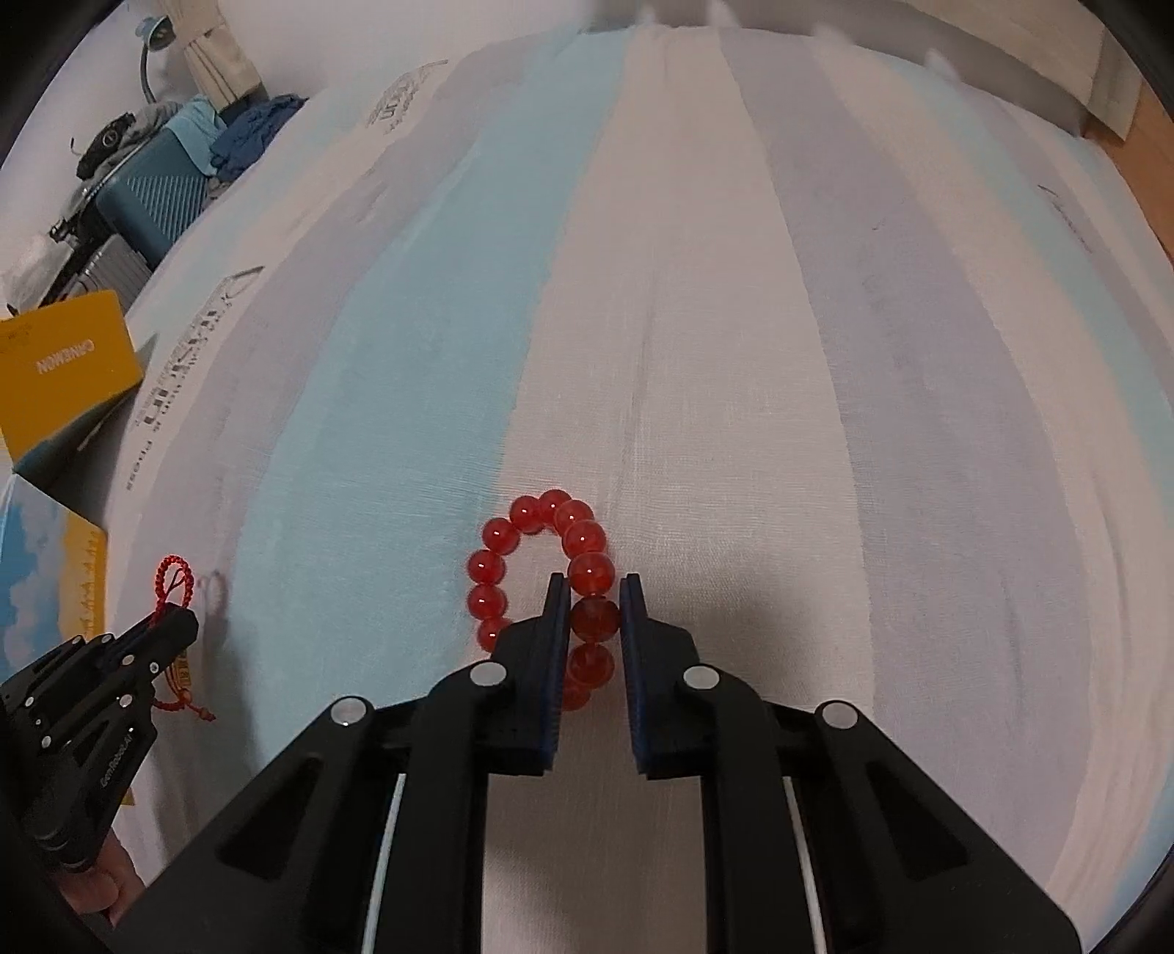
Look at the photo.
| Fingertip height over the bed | 28 mm |
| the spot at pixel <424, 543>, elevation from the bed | 0 mm |
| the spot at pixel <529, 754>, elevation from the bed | 88 mm |
